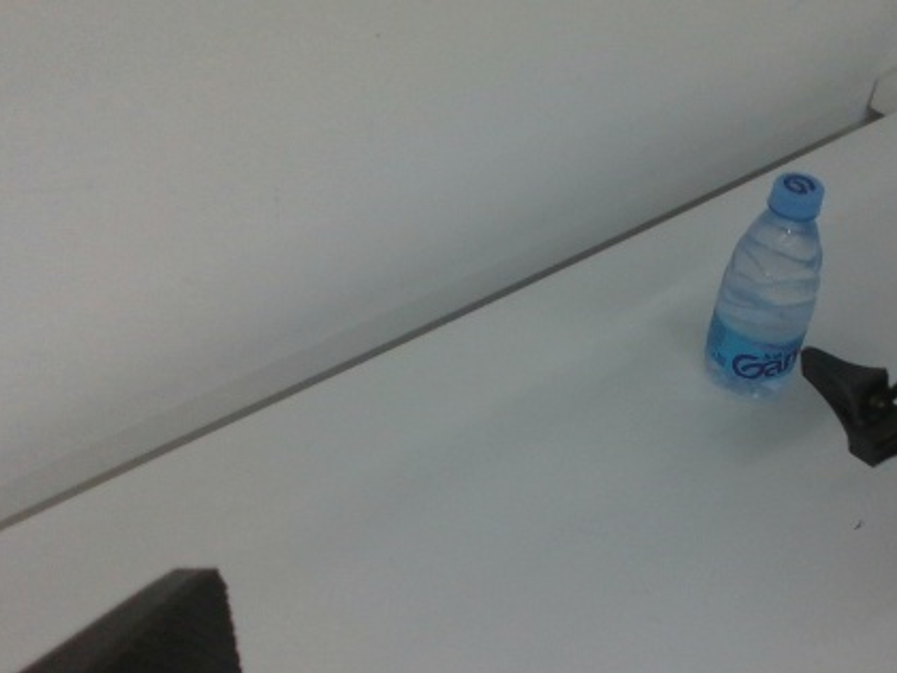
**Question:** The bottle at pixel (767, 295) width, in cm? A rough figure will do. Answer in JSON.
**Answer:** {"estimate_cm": 6}

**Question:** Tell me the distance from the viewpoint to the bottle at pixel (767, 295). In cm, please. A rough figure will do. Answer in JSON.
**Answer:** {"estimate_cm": 62}

